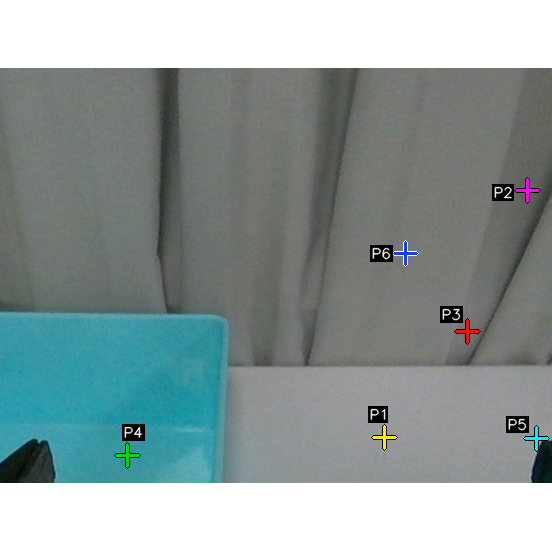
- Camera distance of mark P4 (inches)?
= 17.2
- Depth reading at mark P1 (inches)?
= 18.7
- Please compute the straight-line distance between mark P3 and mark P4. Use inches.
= 12.4
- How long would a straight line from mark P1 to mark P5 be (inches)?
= 4.8
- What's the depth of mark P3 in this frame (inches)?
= 21.6
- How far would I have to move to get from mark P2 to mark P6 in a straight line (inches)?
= 4.0
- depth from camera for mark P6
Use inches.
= 19.0
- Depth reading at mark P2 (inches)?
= 18.8
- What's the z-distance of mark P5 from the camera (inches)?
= 19.1
